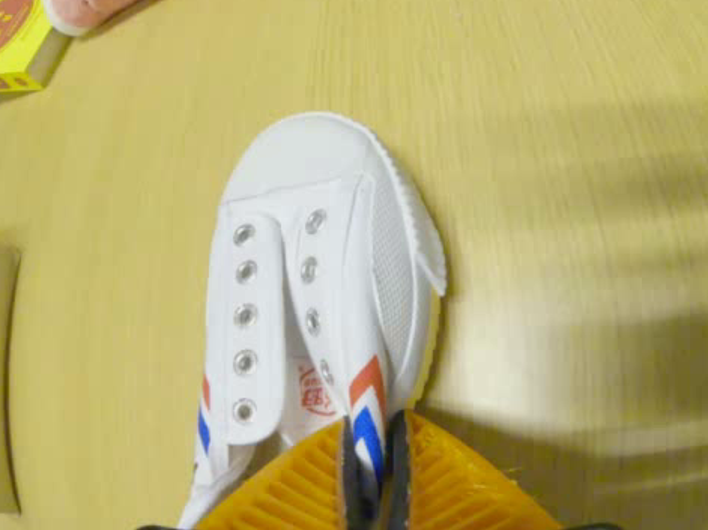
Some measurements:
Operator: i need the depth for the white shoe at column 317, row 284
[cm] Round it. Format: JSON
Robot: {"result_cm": 16}
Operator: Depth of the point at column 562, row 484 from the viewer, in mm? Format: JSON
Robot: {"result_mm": 135}
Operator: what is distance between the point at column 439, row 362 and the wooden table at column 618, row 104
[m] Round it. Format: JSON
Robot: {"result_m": 0.13}
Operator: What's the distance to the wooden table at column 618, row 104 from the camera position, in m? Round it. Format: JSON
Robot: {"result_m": 0.16}
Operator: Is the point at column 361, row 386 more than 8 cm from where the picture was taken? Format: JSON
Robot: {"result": true}
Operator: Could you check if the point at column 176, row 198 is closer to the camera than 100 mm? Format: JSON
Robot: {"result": false}
